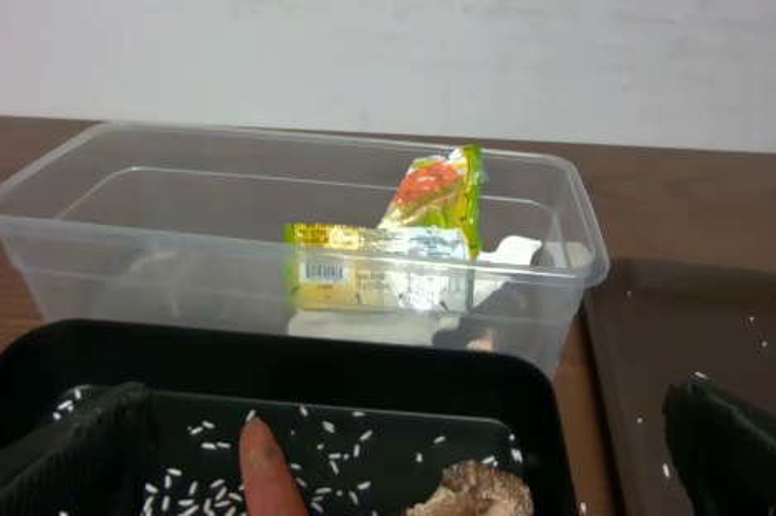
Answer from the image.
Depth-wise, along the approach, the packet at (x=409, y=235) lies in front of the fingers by 0.216 m.
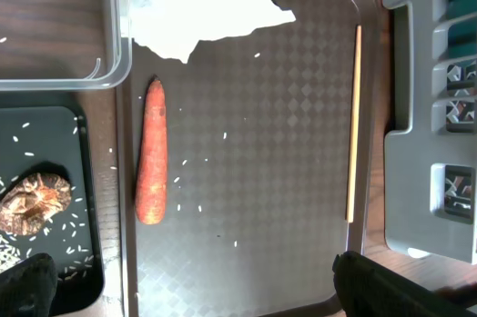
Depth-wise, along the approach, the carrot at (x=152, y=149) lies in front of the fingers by 0.184 m.
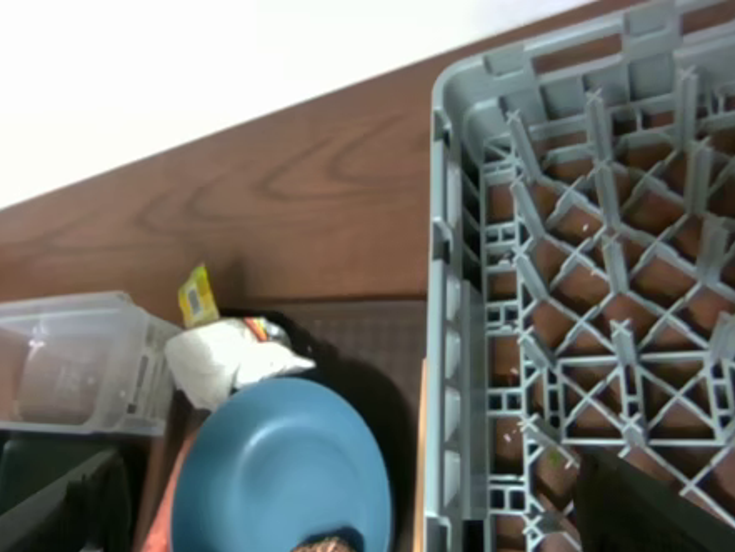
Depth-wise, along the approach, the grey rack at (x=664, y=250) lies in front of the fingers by 0.282 m.
